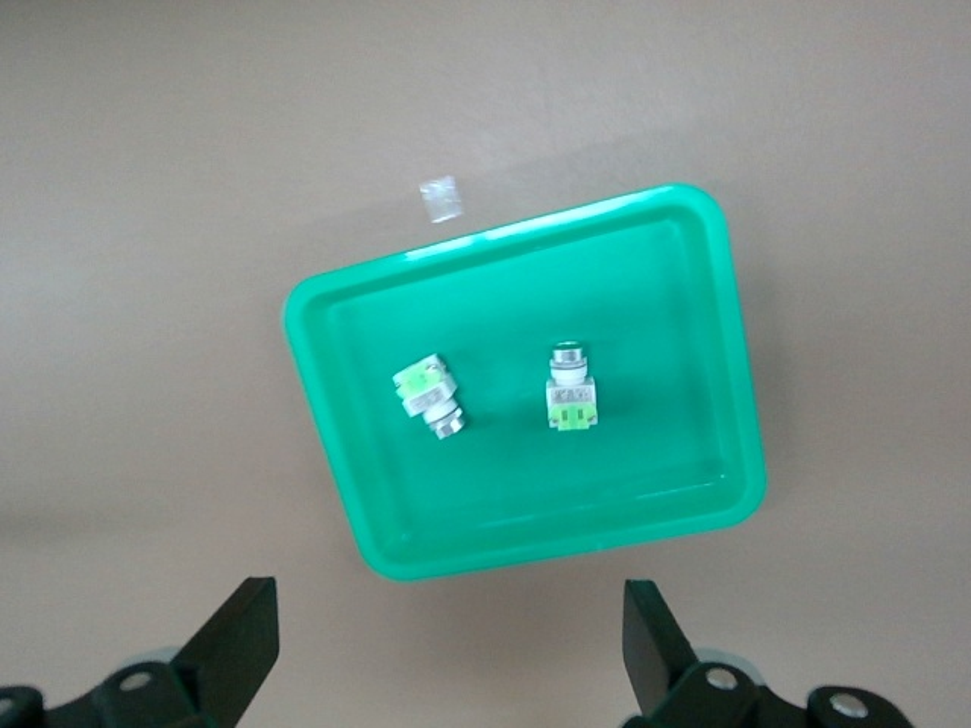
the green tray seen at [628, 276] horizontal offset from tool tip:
0.112 meters to the right
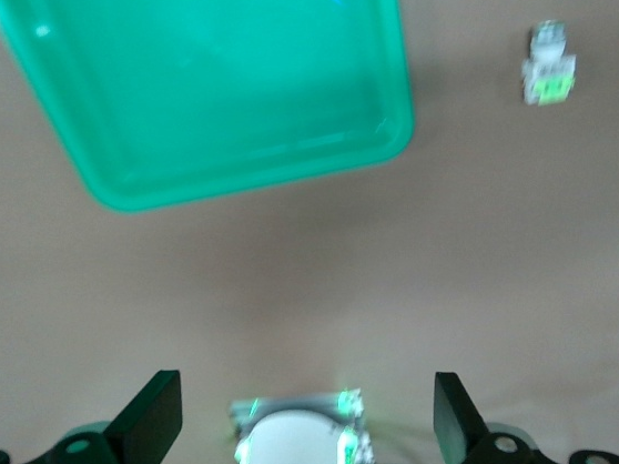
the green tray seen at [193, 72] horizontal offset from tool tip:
0.123 meters to the left
